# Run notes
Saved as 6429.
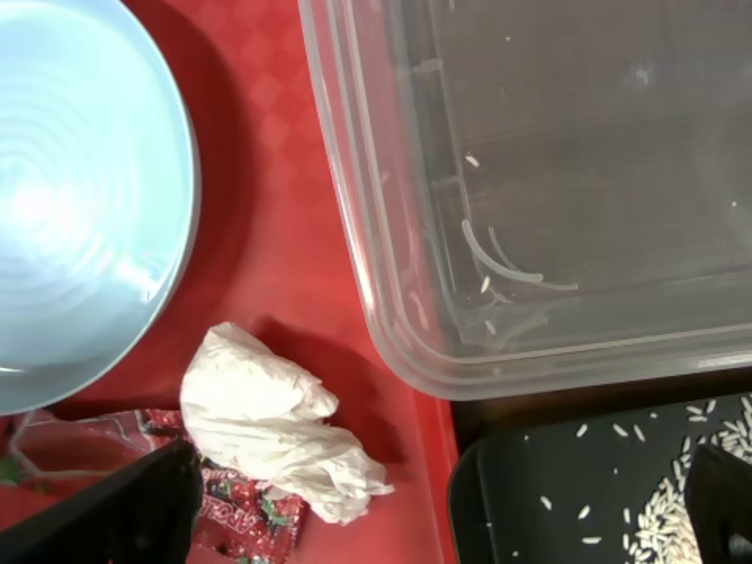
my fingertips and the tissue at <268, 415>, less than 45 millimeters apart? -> No
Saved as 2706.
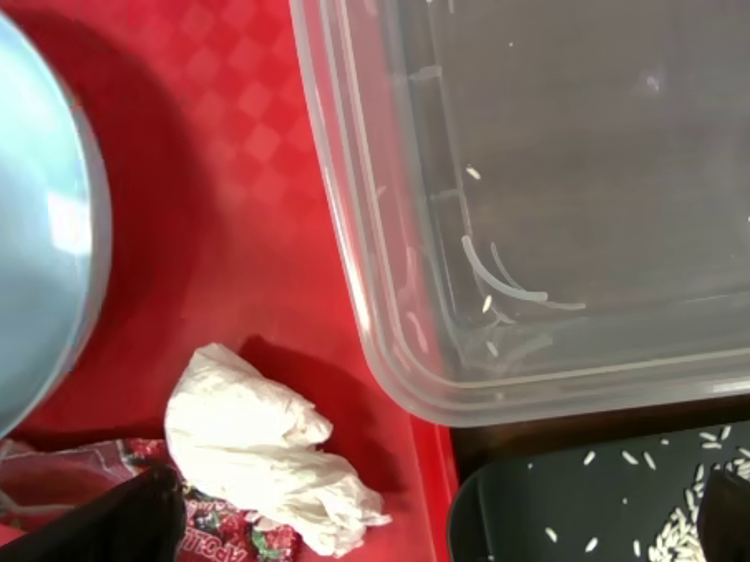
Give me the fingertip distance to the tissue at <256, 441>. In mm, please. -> 107 millimeters
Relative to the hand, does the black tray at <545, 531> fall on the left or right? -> Right
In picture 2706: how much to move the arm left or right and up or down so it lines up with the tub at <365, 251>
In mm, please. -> 15 millimeters left and 34 millimeters up
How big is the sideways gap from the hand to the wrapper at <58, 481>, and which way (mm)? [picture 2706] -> 152 millimeters left
